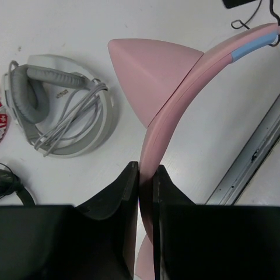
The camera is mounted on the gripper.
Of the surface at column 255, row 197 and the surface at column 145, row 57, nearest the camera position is the surface at column 145, row 57.
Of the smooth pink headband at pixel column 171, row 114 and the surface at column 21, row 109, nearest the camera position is the smooth pink headband at pixel column 171, row 114.
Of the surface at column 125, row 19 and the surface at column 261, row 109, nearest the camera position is the surface at column 261, row 109.
